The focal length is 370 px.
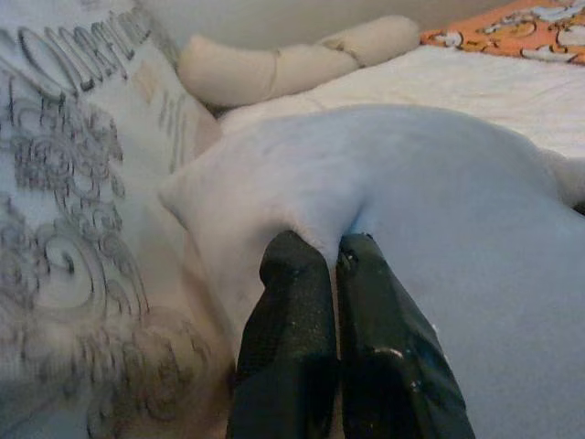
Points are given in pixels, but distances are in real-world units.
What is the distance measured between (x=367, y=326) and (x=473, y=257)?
6.6 centimetres

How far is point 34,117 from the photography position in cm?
24.0

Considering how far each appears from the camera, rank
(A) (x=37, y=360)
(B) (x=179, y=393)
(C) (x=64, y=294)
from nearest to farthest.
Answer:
(A) (x=37, y=360), (C) (x=64, y=294), (B) (x=179, y=393)

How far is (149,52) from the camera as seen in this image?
27.35 inches

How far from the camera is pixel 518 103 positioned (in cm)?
68.9

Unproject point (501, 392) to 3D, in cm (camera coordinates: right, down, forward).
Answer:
(4.6, 3.8, 8.5)

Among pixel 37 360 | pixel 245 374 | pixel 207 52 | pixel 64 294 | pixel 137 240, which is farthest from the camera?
pixel 207 52

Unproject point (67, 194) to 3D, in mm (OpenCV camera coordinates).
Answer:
(-141, -18, 233)

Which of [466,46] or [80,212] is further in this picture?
[466,46]

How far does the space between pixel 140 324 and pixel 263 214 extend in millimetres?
163

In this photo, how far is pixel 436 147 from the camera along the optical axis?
0.148 metres

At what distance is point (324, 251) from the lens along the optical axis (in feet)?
0.273

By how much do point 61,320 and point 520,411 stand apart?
17.6 cm

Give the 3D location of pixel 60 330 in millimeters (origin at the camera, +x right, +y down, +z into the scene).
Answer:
(-101, 46, 164)

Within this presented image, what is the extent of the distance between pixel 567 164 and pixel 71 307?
10.00 inches

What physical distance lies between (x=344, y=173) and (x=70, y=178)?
208 mm

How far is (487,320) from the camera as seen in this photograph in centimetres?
9.9

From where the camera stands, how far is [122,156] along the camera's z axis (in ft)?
1.125

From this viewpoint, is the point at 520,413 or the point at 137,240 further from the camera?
the point at 137,240

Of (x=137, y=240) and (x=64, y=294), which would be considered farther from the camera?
(x=137, y=240)

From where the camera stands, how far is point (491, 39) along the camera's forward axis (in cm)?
99.5

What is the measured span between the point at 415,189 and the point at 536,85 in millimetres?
787

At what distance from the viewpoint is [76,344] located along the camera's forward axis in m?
0.166
